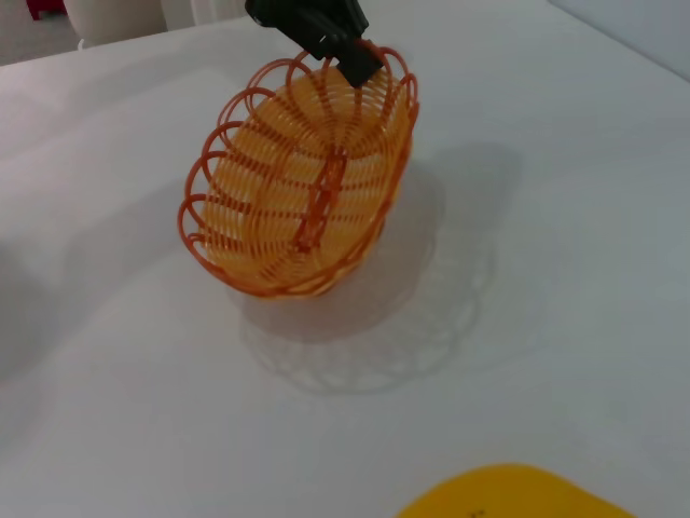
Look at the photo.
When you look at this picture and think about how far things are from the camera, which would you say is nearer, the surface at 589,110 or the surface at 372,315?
the surface at 372,315
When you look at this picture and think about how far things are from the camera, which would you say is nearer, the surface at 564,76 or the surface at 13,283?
the surface at 13,283
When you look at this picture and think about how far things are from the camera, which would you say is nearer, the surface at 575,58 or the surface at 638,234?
the surface at 638,234
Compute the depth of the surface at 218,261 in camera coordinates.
about 13.9 in
